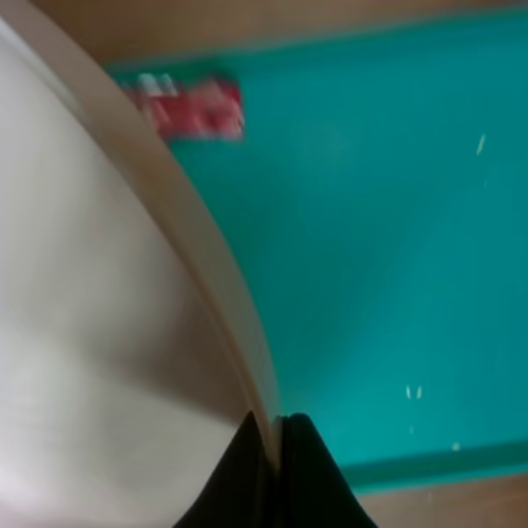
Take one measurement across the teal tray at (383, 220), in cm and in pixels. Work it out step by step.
Physical span ~ 30.5 cm
Opposite edges: (361, 34), (425, 483)
Span in the image = sqrt((425 - 361)**2 + (483 - 34)**2) = 454 px
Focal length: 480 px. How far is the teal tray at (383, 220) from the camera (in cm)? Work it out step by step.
Depth = focal length * physical span / span in the image = 480 * 30.5 / 454 = 32.2 cm
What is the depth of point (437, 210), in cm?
30.9
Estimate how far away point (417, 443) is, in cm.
34.1
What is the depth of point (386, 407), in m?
0.34
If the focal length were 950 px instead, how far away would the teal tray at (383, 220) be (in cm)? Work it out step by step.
Depth = focal length * physical span / span in the image = 950 * 30.5 / 454 = 63.8 cm
